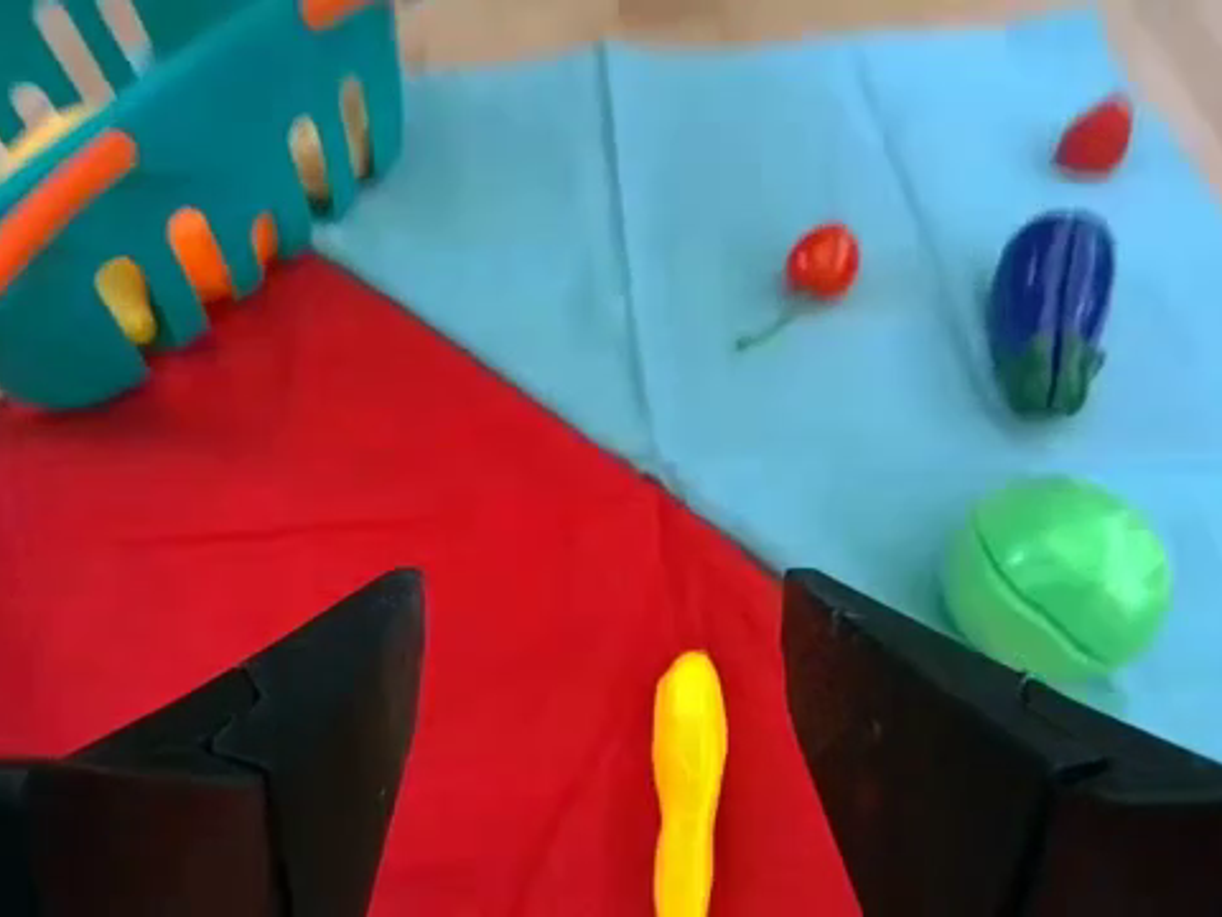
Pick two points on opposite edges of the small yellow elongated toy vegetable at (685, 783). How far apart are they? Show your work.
True size ≈ 1.5 cm
Opposite edges: (655, 783), (721, 783)
Apparent size = 721 − 655 = 66 px
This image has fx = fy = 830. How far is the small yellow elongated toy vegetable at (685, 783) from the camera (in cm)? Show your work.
Distance = focal length × true size ÷ apparent size = 830 × 1.5 ÷ 66 = 18.9 cm
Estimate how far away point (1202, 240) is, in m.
0.294
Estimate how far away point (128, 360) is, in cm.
26.8
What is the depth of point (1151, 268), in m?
0.288
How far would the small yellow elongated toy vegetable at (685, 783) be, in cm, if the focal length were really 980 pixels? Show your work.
Distance = focal length × true size ÷ apparent size = 980 × 1.5 ÷ 66 = 22.3 cm
